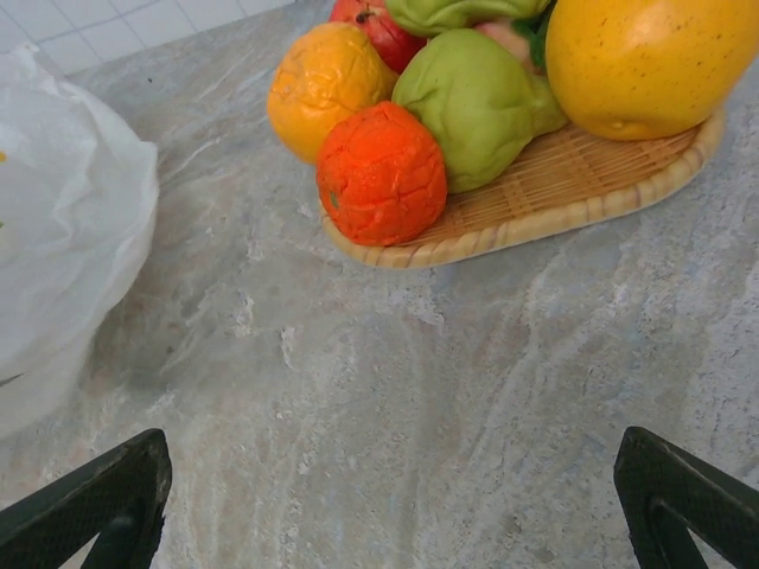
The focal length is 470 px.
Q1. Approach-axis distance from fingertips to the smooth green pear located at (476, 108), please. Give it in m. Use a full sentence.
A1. Along where the gripper points, the separation between its tips and the smooth green pear located at (476, 108) is 0.142 metres.

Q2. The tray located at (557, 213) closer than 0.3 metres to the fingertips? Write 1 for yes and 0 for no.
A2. 1

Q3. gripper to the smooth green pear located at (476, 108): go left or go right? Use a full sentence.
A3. To center on the smooth green pear located at (476, 108), the arm must translate right.

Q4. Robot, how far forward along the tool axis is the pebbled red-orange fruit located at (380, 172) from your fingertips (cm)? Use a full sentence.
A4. Moving straight along its axis, the tool tip reaches the level of the pebbled red-orange fruit located at (380, 172) after 11.9 centimetres.

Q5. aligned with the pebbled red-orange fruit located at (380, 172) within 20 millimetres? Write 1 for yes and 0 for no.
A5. 0

